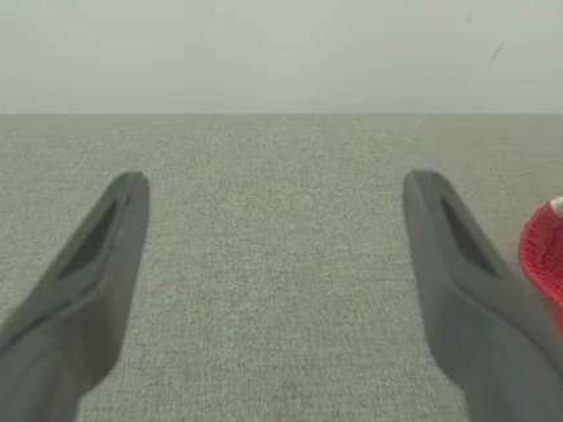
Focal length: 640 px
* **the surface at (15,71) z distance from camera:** 0.609 m.
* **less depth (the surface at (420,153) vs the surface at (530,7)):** The surface at (420,153).
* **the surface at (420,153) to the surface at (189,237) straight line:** 0.168 m.
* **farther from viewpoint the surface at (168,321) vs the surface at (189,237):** The surface at (189,237).
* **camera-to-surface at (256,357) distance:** 0.259 m.
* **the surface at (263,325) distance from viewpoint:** 0.273 m.
